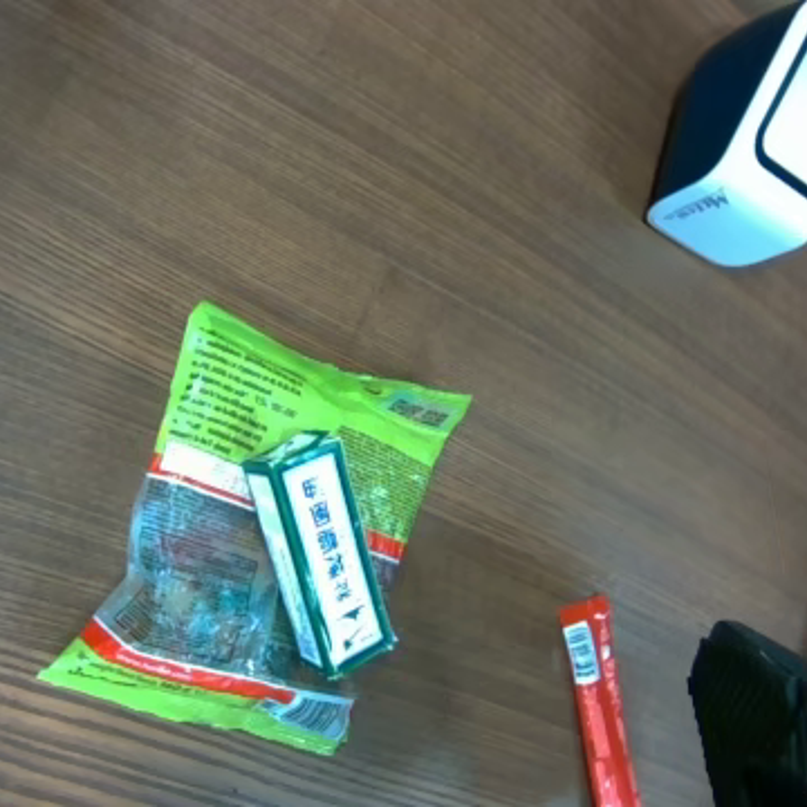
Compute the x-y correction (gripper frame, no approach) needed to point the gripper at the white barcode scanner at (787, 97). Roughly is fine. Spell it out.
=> right: two hundred thirty-three millimetres, then up: fifty-one millimetres
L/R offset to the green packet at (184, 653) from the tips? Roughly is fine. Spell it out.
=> left: fifty-nine millimetres
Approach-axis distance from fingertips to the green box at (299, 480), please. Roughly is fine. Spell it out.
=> one hundred seventy-one millimetres
